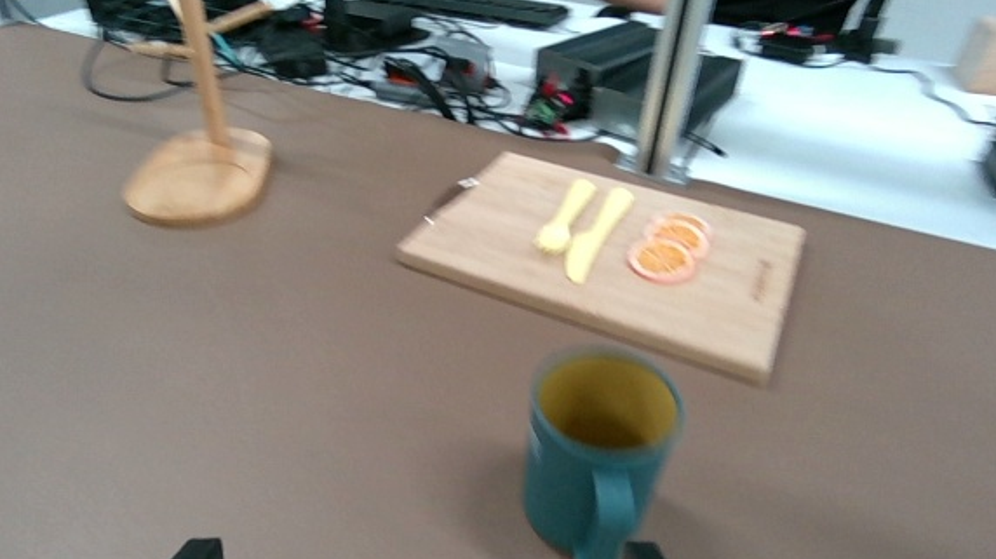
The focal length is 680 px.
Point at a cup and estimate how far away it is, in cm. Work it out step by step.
Location: (605, 408)
Edges: (546, 542), (630, 351)
Size in the image = sqrt((630 - 546)^2 + (542 - 351)^2) = 209 px
Real size: about 12.5 cm
Depth = focal length * real size / size in the image = 680 * 12.5 / 209 = 40.7 cm
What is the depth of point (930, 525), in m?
0.421
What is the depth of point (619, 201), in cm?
68.6
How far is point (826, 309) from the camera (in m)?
0.591
